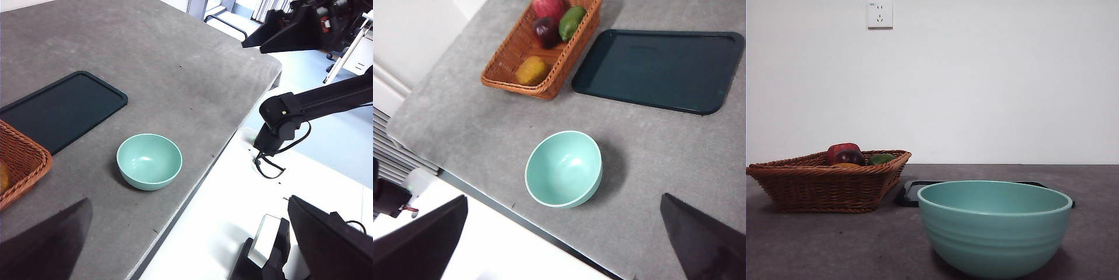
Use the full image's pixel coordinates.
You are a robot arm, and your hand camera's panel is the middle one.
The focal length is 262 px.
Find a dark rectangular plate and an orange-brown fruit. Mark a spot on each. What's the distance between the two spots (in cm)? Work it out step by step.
Dark rectangular plate: pixel (658, 70), depth ≈ 46.0 cm
Orange-brown fruit: pixel (531, 70), depth ≈ 52.2 cm
Difference in the image plane ≈ 22.9 cm
Depth difference = 52.2 - 46.0 = 6.2 cm
Total distance = √(difference in the image plane² + depth difference²) = √(22.9² + 6.2²) = 23.7 cm
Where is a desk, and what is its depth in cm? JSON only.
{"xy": [460, 122], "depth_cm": 62.0}
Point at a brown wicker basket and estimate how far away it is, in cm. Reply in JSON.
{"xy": [508, 65], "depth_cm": 60.6}
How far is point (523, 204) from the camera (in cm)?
44.1
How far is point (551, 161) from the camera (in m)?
0.429
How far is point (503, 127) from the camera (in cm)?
55.2
